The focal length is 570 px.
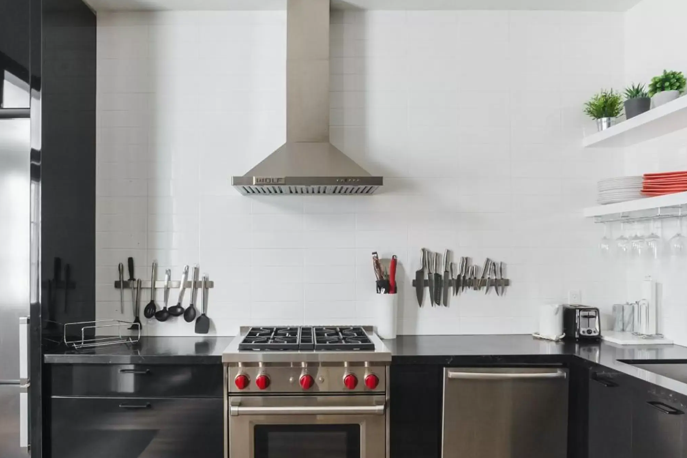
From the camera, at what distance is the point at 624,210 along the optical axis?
2.82 meters

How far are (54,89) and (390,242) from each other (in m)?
1.86

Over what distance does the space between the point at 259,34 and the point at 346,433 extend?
7.13ft

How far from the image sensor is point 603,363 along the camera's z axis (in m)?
2.38

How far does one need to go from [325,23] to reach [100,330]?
205 centimetres

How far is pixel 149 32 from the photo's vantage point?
10.5 feet

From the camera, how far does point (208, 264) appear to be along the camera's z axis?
124 inches

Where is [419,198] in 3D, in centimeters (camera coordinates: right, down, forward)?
(42, -16, 325)

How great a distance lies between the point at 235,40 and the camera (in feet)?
10.5

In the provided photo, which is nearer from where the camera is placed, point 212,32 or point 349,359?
point 349,359

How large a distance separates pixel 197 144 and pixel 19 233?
103 cm

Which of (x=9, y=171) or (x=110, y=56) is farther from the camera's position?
(x=110, y=56)

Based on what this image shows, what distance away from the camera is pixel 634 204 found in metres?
2.77

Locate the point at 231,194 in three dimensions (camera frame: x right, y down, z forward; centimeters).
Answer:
(-63, -19, 317)

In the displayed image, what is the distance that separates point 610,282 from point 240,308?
2084 mm

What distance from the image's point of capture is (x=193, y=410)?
2525mm

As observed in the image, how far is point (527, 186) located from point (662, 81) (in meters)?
0.82

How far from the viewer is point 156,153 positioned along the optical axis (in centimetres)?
316

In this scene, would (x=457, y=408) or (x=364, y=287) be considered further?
(x=364, y=287)

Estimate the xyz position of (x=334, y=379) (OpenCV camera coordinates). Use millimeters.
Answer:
(-44, 675, 2535)

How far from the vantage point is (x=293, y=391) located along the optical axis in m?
2.52
